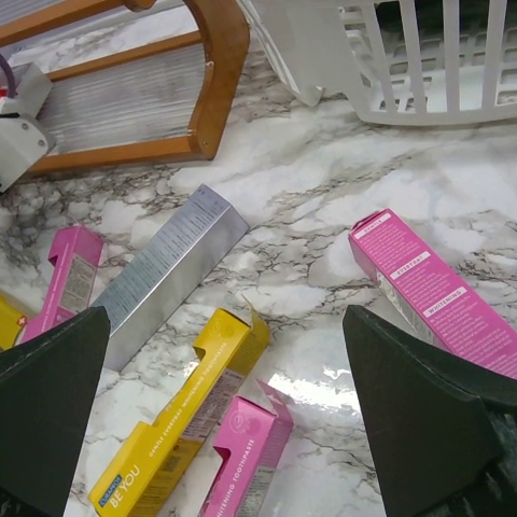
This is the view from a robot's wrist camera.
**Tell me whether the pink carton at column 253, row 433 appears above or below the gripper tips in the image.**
In the image, the pink carton at column 253, row 433 is below the gripper tips.

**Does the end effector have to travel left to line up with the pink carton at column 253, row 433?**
No.

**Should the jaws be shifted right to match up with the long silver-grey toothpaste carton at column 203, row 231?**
No.

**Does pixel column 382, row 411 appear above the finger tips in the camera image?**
No.

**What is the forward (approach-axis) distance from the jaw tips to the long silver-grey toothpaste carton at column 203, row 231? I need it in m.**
That'd be 0.156 metres.

